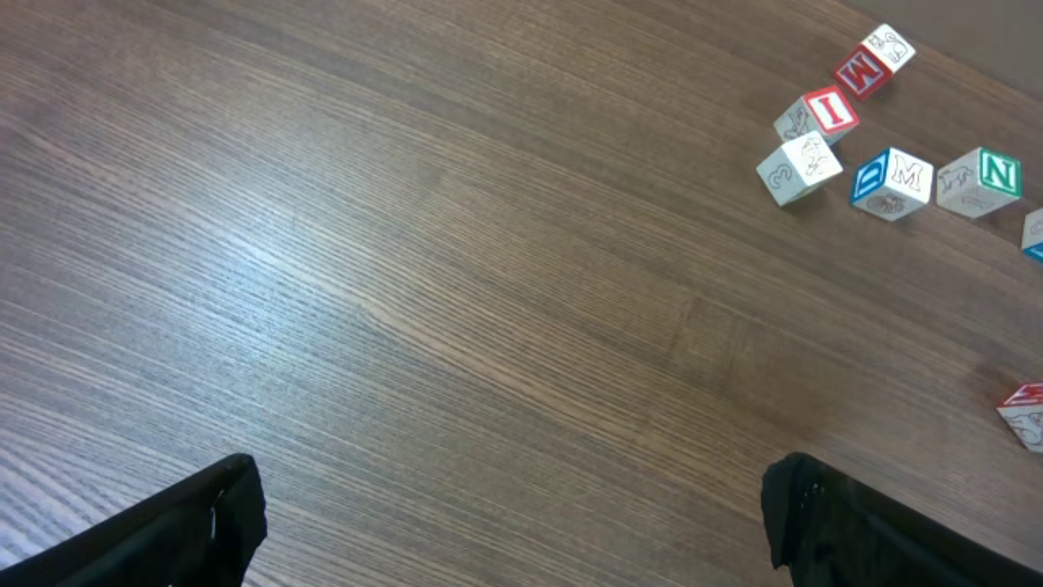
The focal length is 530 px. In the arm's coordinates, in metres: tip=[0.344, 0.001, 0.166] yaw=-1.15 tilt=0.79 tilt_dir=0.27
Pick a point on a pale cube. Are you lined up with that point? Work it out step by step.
Pale cube: at (802, 163)
Going straight down, the gripper lands at: (463, 474)
Offset right in the image ≈ 0.194 m
Offset up in the image ≈ 0.178 m
Image right, in the arm's axes = (cos(yaw), sin(yaw)) = (cos(-1.15), sin(-1.15)) = (0.408, -0.913)
Image up, in the arm's axes = (-sin(yaw), cos(yaw)) = (0.913, 0.408)
Move = offset right × image right + offset up × image up = 0.194 × (0.408, -0.913) + 0.178 × (0.913, 0.408) = (0.242, -0.104) m
Goal = tip + move = (0.344, 0.001) + (0.242, -0.104) = (0.586, -0.103) m
Length of the move = √(0.242² + (-0.104)²) = 0.263 m
Lined up (within 0.02 m)? 0.263 ≥ 0.02, so no
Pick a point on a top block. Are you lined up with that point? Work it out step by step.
Top block: at (885, 51)
Going straight down, the gripper lands at: (463, 474)
Offset right in the image ≈ 0.270 m
Offset up in the image ≈ 0.273 m
Image right, in the arm's axes = (cos(yaw), sin(yaw)) = (cos(-1.15), sin(-1.15)) = (0.408, -0.913)
Image up, in the arm's axes = (-sin(yaw), cos(yaw)) = (0.913, 0.408)
Move = offset right × image right + offset up × image up = 0.270 × (0.408, -0.913) + 0.273 × (0.913, 0.408) = (0.359, -0.135) m
Goal = tip + move = (0.344, 0.001) + (0.359, -0.135) = (0.703, -0.134) m
Length of the move = √(0.359² + (-0.135)²) = 0.384 m
Lined up (within 0.02 m)? 0.384 ≥ 0.02, so no
